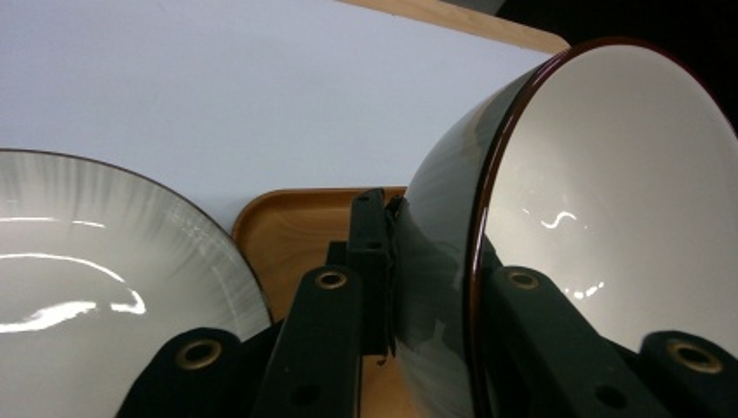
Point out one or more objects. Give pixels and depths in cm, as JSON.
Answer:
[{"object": "plate", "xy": [103, 262], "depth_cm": 16.1}, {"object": "bowl", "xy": [610, 216], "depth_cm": 17.4}]

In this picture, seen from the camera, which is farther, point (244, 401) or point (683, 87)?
point (683, 87)

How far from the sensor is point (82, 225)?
16.1 centimetres

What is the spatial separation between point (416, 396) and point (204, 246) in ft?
0.390

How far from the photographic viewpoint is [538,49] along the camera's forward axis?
568 millimetres

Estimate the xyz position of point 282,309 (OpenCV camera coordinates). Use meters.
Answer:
(-0.043, 0.050, 0.188)

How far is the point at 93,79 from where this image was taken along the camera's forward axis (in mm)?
213

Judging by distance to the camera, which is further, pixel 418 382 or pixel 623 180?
pixel 623 180

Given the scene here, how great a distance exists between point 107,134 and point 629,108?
0.806 feet

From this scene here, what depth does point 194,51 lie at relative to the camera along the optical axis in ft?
0.838

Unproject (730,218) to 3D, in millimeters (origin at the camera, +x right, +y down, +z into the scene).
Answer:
(146, 4, 152)

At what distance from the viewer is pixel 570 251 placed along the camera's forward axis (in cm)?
17.9

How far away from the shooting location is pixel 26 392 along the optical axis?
133 mm

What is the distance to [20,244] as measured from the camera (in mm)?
152

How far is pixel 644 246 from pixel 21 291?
0.262 metres

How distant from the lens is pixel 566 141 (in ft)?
0.541

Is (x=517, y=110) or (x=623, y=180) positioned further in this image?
(x=623, y=180)
